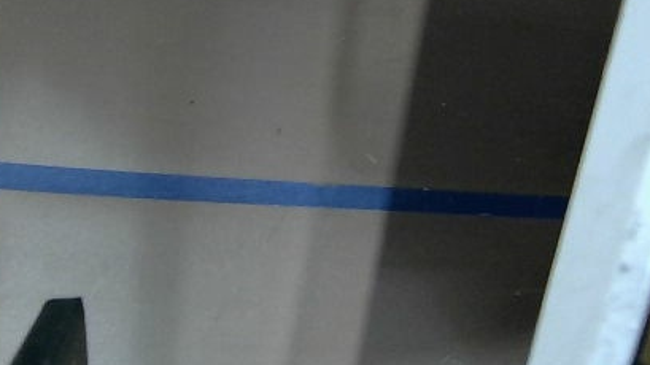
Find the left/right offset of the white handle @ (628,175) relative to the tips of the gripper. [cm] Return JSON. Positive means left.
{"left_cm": -4.9}
